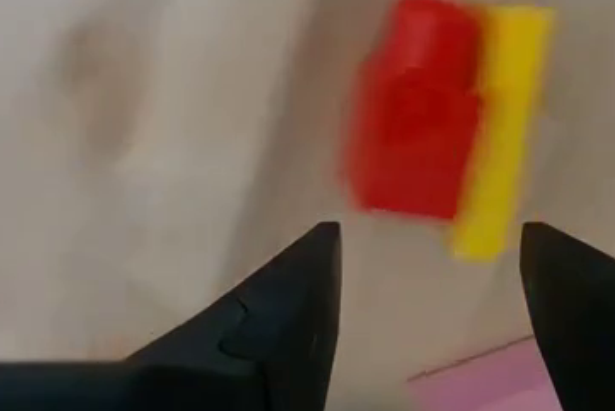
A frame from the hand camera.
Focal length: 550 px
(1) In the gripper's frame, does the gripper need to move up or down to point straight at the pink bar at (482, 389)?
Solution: Down
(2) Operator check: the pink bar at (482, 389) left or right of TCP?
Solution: Right
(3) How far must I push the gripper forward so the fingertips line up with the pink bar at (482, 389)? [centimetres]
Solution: Around 7.8 centimetres
